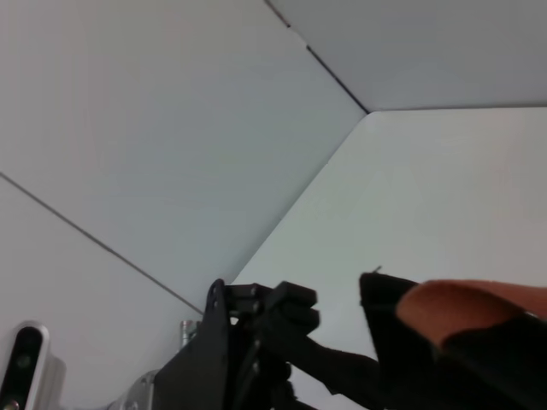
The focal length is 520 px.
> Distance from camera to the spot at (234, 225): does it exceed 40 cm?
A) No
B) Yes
B
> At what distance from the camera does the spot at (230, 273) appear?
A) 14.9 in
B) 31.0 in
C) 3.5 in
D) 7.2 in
B
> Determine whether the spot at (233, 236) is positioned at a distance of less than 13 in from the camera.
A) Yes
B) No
B
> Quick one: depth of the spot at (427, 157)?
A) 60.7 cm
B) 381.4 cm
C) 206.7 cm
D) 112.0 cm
A
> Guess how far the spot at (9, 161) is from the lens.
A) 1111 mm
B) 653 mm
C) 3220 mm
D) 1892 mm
B
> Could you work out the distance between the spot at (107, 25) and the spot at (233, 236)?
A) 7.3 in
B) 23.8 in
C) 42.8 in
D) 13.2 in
D
